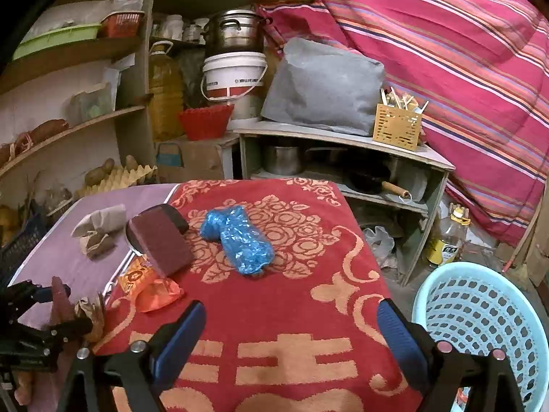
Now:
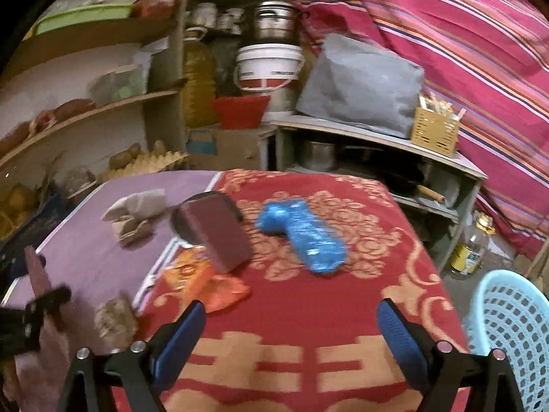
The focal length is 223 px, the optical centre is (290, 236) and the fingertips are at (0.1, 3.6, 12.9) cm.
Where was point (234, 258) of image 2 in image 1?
[173, 264]
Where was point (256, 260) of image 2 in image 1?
[196, 265]
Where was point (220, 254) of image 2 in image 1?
[158, 261]
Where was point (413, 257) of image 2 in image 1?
[352, 255]
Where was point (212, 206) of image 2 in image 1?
[156, 218]
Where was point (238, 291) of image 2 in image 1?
[173, 293]
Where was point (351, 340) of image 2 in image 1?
[273, 338]
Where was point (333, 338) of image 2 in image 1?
[255, 335]
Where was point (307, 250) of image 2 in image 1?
[235, 253]
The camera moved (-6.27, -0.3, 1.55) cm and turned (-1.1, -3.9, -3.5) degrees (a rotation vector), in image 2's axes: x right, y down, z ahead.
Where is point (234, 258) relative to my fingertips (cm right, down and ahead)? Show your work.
In image 1: (173, 264)
Lens distortion: too large to triangulate
Depth ≈ 22.7 cm
Right of the camera = (x - centre x) * depth / focal length = (234 - 290) * 22.7 / 223 = -5.7 cm
Down from the camera = (y - centre y) * depth / focal length = (258 - 236) * 22.7 / 223 = 2.2 cm
Offset = (right, down, depth) - fingertips = (-5.7, 2.2, 22.7) - (0.1, 3.6, 12.9) = (-5.8, -1.4, 9.8) cm
Would the fingertips close on that exact spot? no
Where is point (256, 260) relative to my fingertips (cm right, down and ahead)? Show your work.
In image 1: (196, 265)
Lens distortion: too large to triangulate
Depth ≈ 25.0 cm
Right of the camera = (x - centre x) * depth / focal length = (256 - 290) * 25.0 / 223 = -3.8 cm
Down from the camera = (y - centre y) * depth / focal length = (260 - 236) * 25.0 / 223 = 2.7 cm
Offset = (right, down, depth) - fingertips = (-3.8, 2.7, 25.0) - (0.1, 3.6, 12.9) = (-3.9, -0.9, 12.1) cm
Would the fingertips close on that exact spot? no
